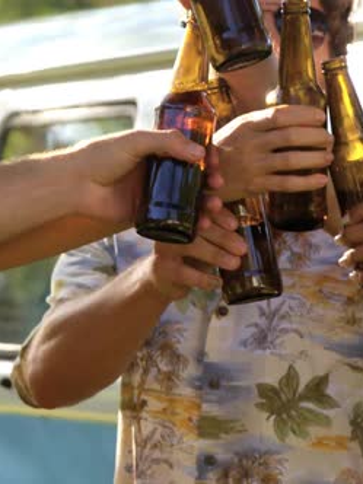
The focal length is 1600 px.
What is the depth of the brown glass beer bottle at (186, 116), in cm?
257.2
